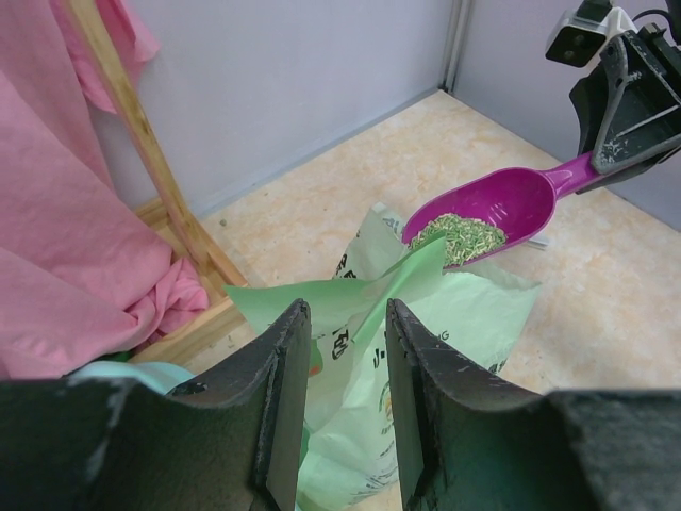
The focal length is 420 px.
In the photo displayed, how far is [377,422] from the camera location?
28.8 centimetres

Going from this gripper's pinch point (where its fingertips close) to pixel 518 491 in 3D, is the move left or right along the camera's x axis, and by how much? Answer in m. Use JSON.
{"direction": "right", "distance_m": 0.016}

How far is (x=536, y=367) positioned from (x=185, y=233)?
1.548 feet

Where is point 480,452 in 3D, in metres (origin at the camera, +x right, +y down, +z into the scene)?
(0.016, 0.024, 0.050)

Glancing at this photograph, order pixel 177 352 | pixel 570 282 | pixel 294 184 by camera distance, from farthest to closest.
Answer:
pixel 294 184, pixel 570 282, pixel 177 352

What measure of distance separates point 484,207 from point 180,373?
13.09 inches

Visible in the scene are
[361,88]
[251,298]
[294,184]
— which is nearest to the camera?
[251,298]

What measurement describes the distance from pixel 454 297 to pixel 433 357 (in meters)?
0.211

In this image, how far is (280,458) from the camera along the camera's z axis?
0.278ft

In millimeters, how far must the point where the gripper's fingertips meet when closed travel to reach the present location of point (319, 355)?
191

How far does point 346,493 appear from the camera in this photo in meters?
0.362

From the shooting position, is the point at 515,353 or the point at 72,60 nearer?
the point at 72,60

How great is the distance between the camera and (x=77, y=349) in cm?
35.0

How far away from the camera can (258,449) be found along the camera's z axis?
0.066 metres

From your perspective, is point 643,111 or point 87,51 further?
point 87,51

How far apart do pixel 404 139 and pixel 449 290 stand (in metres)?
0.541

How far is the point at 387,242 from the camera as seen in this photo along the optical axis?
31.8cm

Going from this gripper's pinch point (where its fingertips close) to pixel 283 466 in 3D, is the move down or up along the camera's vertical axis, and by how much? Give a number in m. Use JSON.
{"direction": "down", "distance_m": 0.026}

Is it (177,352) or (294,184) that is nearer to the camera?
(177,352)

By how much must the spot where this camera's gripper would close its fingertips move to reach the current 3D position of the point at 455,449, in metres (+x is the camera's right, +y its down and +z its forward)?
(0.014, 0.007, -0.094)

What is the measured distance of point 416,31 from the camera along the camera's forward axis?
29.93 inches

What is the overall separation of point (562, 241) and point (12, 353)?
26.51 inches

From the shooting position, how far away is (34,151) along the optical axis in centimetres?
33.9

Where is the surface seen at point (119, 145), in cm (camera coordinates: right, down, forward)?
(-29.6, -14.5, 54.0)

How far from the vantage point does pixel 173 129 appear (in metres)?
0.578

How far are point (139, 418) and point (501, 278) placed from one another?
318 millimetres

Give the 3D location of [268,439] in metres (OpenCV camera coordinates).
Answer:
(-0.014, 0.032, 0.073)
